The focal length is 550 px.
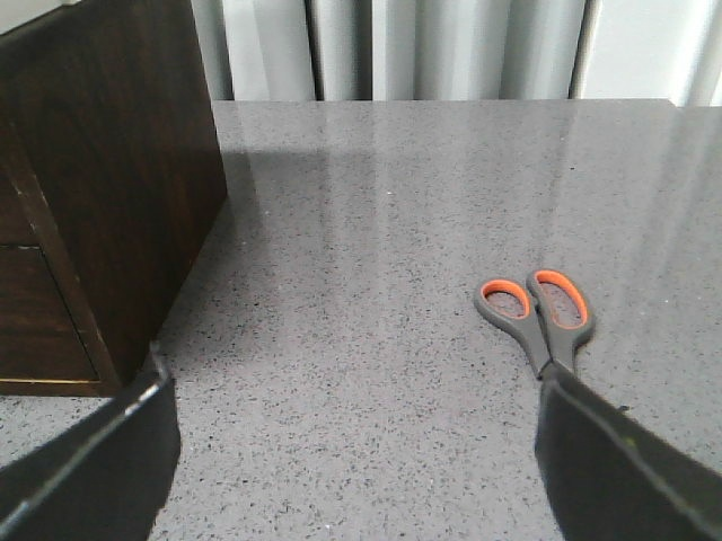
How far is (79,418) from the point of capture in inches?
12.99

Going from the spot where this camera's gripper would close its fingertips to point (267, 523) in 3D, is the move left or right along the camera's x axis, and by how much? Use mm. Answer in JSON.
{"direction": "left", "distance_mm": 49}

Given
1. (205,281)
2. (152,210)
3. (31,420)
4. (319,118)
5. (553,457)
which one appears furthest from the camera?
(319,118)

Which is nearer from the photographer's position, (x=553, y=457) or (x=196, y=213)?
(x=553, y=457)

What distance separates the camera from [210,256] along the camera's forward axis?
0.458 m

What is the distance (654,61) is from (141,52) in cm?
59.0

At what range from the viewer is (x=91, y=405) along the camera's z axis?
13.26 inches

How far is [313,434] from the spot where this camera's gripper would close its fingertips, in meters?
0.213

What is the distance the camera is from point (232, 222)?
0.499m

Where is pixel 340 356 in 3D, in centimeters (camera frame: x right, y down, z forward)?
(-1.7, 6.5, 36.3)

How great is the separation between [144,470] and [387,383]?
0.870 feet

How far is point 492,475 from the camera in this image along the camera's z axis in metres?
0.293

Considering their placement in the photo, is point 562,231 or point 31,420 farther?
point 562,231

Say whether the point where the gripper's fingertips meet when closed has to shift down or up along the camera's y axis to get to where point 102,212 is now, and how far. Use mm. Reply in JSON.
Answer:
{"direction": "up", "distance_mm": 57}

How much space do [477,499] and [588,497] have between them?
8.58 inches

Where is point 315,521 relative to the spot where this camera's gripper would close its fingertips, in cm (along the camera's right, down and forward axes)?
(-2.5, 9.9, 15.9)

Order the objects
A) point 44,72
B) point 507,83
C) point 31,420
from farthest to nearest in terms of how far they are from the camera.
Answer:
1. point 507,83
2. point 31,420
3. point 44,72

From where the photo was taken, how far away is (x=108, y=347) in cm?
31.9

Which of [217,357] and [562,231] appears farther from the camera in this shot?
[562,231]

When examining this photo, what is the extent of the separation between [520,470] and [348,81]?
559 millimetres

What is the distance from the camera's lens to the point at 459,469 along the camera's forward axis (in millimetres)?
296

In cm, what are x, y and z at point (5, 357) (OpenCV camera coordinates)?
(-21.0, 5.8, 32.5)

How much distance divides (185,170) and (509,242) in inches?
10.51

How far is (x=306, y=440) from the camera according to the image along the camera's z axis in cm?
31.3

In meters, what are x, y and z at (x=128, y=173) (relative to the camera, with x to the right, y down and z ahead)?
(-0.143, -0.052, 0.335)

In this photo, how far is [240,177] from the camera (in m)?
0.570

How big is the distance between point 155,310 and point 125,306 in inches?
1.71
